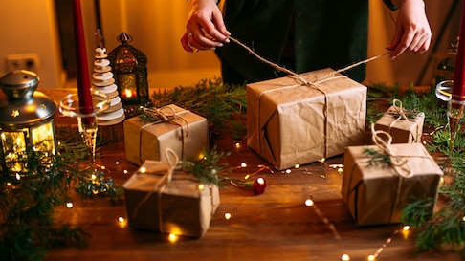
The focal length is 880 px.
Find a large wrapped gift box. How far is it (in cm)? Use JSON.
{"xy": [305, 117], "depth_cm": 183.6}
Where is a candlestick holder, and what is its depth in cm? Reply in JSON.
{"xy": [85, 118], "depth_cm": 174.0}
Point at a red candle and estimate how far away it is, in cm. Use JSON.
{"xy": [80, 46], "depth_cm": 171.1}
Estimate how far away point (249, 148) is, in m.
1.941
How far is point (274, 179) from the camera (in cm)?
182.1
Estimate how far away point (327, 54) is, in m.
2.484
